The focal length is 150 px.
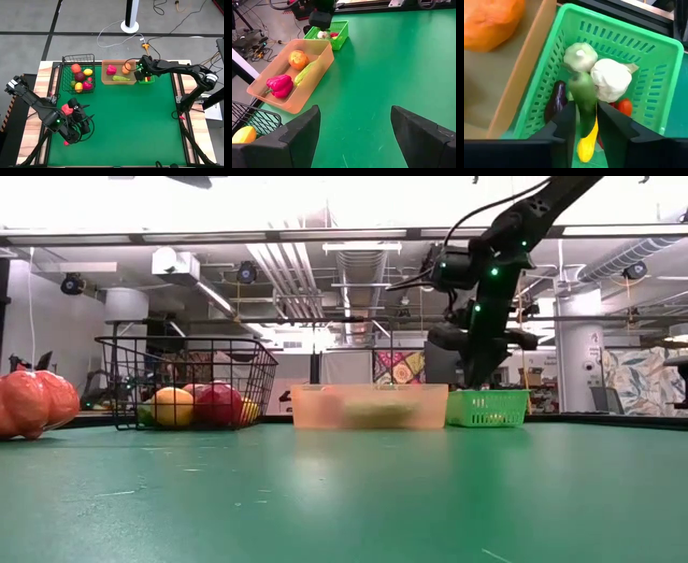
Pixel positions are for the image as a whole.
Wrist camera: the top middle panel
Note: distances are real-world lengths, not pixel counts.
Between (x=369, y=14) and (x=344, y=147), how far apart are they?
0.551 metres

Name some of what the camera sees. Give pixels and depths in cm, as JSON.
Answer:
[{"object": "pale green cucumber", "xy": [306, 72], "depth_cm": 45.6}, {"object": "pink pepper", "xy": [278, 85], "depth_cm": 44.5}]

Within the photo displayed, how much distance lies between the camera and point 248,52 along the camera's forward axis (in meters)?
2.767

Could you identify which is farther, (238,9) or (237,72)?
(238,9)

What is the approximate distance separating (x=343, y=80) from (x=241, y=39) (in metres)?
3.270

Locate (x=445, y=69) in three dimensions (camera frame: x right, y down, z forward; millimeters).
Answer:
(252, -35, 373)

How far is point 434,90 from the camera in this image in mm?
348

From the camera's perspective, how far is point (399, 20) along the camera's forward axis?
553 millimetres

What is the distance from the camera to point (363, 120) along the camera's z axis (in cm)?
35.6

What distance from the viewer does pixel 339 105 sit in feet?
1.316

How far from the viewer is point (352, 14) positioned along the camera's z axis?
0.687 m

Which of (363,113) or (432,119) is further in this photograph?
(363,113)

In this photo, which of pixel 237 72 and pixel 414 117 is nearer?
pixel 414 117

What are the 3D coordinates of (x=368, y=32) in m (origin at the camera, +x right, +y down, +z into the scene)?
(0.090, -0.191, 0.567)

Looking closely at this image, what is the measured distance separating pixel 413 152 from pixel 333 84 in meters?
0.385

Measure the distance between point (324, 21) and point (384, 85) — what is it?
240mm

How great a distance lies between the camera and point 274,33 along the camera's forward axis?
2.946 meters

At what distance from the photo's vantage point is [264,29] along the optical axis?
3.103 meters
